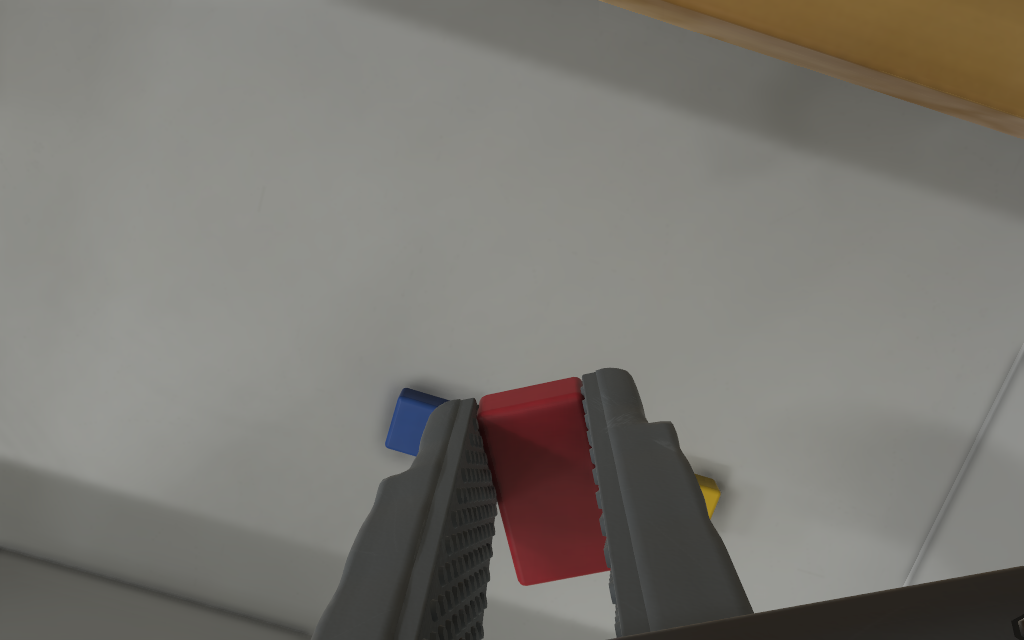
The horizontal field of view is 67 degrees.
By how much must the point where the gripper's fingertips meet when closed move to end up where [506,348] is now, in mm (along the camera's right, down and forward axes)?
(-9, -14, 152)

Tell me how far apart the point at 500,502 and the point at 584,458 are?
22mm

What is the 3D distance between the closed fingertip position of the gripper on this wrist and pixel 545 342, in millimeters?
152

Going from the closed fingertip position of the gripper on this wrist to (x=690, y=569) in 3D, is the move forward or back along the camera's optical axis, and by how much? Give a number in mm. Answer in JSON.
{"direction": "back", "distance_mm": 87}

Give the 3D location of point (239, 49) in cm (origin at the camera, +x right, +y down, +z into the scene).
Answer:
(-10.8, -10.7, 30.9)

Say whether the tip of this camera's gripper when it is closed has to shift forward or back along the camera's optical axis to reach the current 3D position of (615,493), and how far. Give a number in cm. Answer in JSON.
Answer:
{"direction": "back", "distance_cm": 6.3}

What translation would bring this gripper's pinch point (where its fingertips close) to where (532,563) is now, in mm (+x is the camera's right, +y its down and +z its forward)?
(-2, 30, -2)

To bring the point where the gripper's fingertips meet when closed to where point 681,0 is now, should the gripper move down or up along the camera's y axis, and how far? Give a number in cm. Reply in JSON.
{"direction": "up", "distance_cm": 9.6}

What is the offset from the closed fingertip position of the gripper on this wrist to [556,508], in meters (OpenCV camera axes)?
(0.004, 0.017, -0.006)

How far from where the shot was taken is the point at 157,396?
1.135 ft

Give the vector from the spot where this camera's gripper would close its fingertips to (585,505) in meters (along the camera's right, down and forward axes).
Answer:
(0.010, 0.016, -0.006)

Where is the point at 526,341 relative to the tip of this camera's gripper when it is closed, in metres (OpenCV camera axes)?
(0.000, -0.017, 0.151)

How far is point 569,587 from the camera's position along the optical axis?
36.4 centimetres

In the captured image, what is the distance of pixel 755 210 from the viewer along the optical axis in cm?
31.9

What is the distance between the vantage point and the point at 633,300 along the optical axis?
1.081ft

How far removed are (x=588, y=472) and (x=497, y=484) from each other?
0.068ft

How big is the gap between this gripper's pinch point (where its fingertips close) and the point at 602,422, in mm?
37

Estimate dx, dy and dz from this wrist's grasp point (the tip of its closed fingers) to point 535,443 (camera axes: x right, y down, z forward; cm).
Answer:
(-0.1, 0.1, -1.0)

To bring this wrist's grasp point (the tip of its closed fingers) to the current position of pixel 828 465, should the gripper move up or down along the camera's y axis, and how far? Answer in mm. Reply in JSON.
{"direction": "down", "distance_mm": 38}

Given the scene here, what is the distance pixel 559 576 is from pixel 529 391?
0.044m
